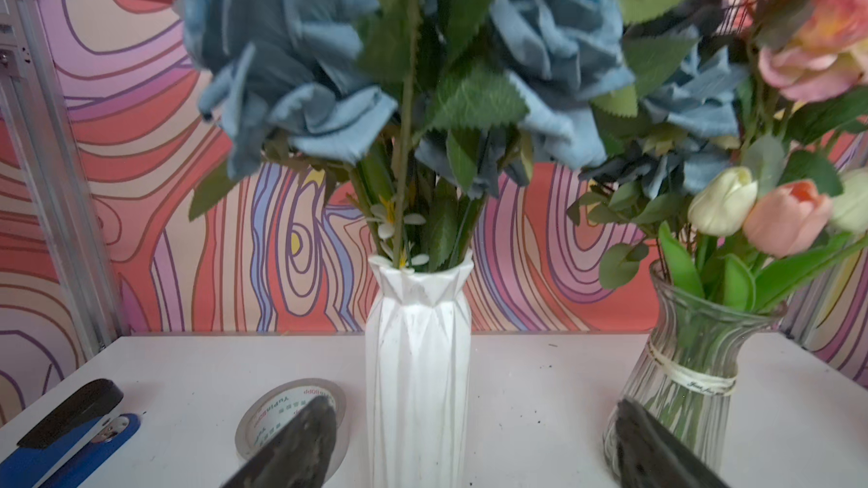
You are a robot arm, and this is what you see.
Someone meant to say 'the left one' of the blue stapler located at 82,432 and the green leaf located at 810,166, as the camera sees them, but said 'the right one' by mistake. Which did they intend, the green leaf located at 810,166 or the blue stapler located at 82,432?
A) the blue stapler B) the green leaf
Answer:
A) the blue stapler
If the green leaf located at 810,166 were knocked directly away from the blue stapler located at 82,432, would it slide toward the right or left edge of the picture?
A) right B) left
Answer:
A) right
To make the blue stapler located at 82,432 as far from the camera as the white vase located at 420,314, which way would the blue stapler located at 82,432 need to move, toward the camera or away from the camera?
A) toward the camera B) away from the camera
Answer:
A) toward the camera
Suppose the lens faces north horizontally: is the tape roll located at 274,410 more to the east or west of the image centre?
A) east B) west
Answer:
B) west
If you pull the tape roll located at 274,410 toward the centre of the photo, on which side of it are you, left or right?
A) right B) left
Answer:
A) right
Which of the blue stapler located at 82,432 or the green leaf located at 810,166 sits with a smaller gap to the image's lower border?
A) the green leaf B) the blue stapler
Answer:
B) the blue stapler
